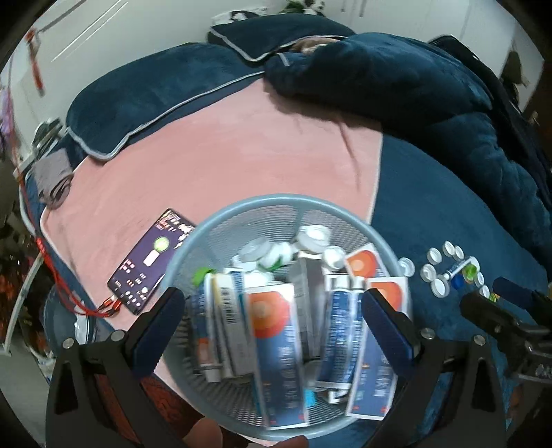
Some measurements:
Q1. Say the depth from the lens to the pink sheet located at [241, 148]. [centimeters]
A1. 40 cm

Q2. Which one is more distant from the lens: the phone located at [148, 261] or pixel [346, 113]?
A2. pixel [346, 113]

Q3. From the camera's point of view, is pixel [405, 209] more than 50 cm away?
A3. no

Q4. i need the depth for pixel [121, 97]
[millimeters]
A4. 345 mm

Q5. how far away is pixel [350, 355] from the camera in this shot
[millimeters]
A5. 143 mm

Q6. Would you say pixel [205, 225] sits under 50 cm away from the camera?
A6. yes

